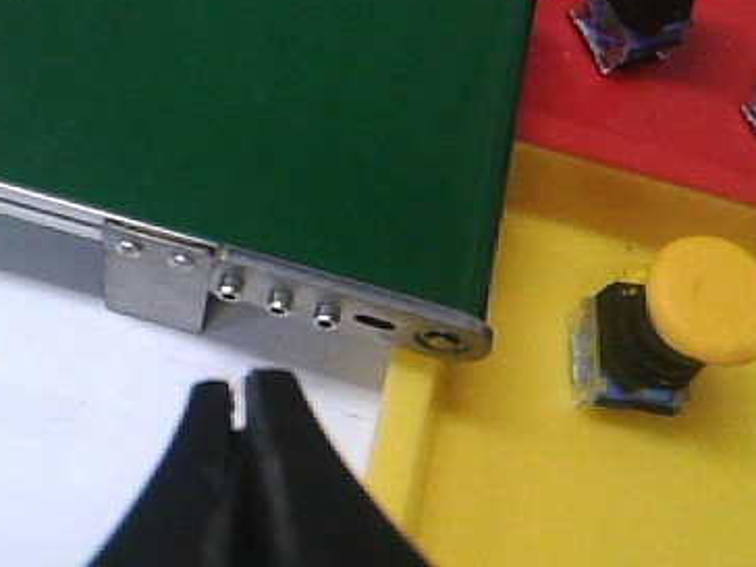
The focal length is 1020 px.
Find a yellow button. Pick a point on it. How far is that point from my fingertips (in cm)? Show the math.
Where the fingertips would meet: pixel (260, 458), depth ~ 11.7 cm
Yellow button: pixel (713, 304), depth ~ 28.4 cm
Ahead = object depth - fingertip depth = 28.4 - 11.7 = 16.7 cm
Right of the fingertips ~ 12.9 cm
Down from the fingertips ~ 0.3 cm
Straight-line distance = sqrt(ahead**2 + right**2 + down**2) = sqrt(16.7**2 + 12.9**2 + 0.3**2) = 21.1 cm
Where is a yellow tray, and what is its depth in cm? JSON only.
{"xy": [671, 555], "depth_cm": 32.3}
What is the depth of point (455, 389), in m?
0.343
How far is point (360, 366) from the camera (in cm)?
34.2
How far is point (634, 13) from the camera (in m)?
0.381
